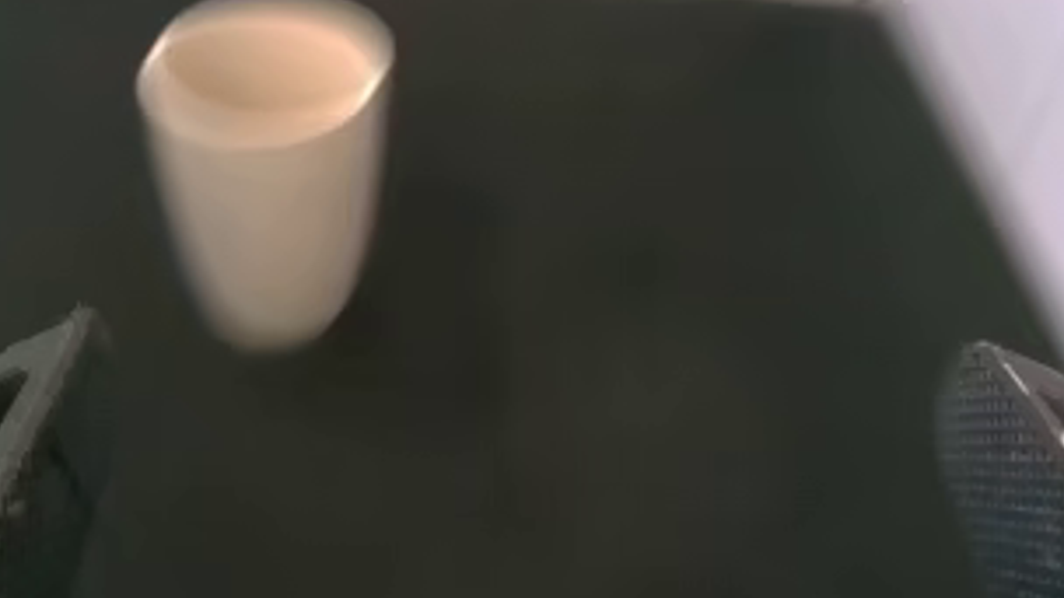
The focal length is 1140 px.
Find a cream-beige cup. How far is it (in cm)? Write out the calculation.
Position in the image: (264, 78)
Endpoints: (151, 156), (377, 180)
Size in pixels = √((377 - 151)² + (180 - 156)²) = 227 px
Real size ≈ 7.7 cm
Distance = focal length · real size / size in pixels = 1140 · 7.7 / 227 = 38.7 cm
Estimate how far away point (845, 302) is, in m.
0.479
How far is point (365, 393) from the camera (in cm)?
42.7
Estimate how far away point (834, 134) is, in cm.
56.0
